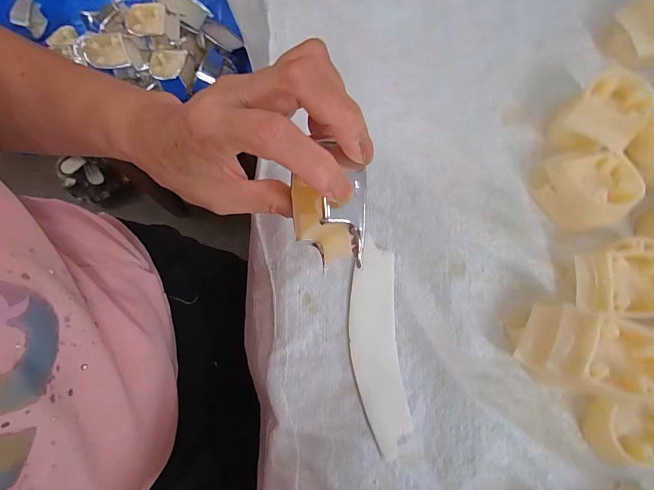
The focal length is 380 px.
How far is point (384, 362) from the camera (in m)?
0.27
